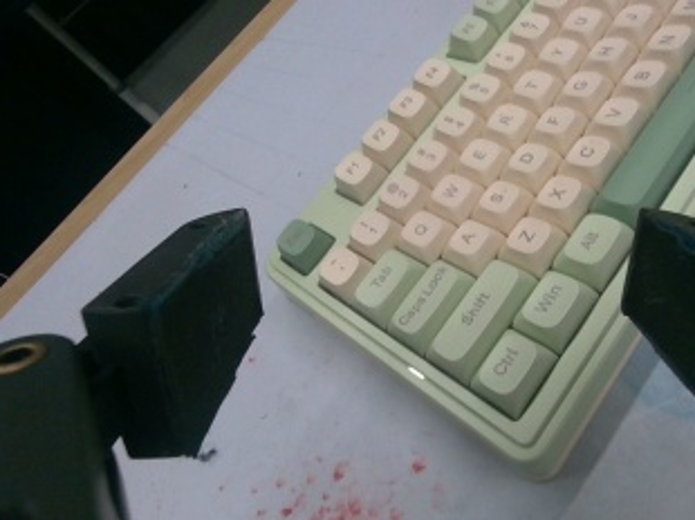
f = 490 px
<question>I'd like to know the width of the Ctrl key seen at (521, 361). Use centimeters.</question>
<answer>1.7 centimeters</answer>
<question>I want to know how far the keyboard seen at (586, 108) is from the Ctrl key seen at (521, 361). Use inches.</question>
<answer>4.0 inches</answer>
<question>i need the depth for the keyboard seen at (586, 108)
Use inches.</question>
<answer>7.1 inches</answer>
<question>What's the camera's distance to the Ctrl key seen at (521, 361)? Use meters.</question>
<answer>0.142 meters</answer>
